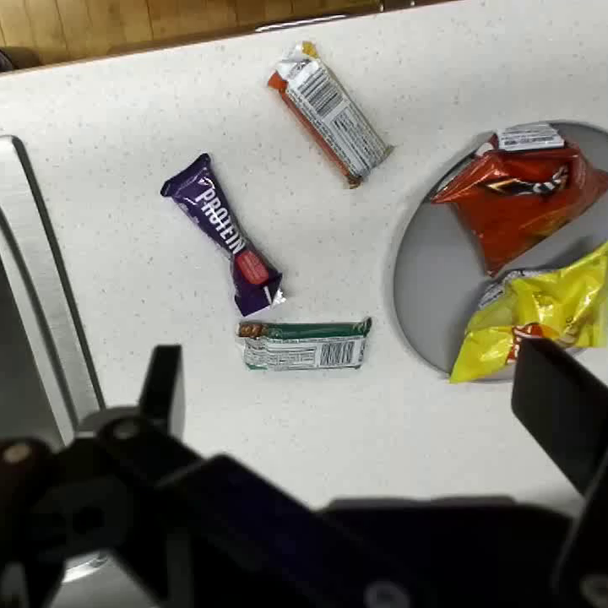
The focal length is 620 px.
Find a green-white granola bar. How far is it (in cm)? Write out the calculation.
Position in the image: (309, 346)
Opposite edges: (244, 347), (366, 343)
Span in the image = sqrt((366 - 244)**2 + (347 - 343)**2) = 122 px
True span ~ 11.6 cm
Depth = focal length * true span / span in the image = 620 * 11.6 / 122 = 59.0 cm
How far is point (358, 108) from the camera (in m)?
0.512
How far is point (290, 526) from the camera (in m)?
0.081
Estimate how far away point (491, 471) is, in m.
0.711
